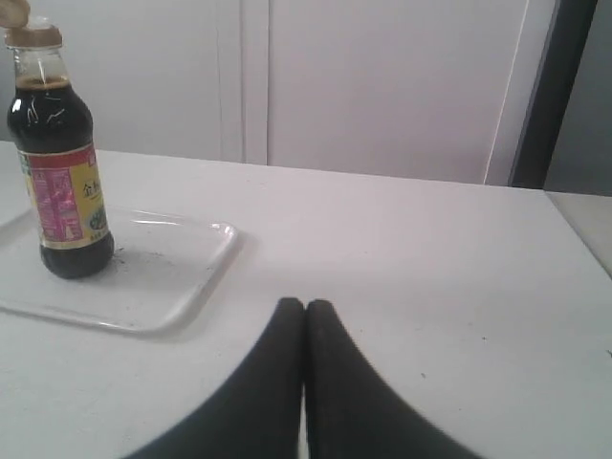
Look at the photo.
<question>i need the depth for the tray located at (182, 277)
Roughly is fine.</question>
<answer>Roughly 47cm</answer>
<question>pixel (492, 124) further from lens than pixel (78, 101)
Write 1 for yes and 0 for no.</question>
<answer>1</answer>
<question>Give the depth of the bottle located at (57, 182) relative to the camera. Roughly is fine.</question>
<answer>Roughly 41cm</answer>
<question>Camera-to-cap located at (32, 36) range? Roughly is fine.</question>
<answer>Roughly 37cm</answer>
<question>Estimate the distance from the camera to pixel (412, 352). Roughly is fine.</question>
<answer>Roughly 39cm</answer>
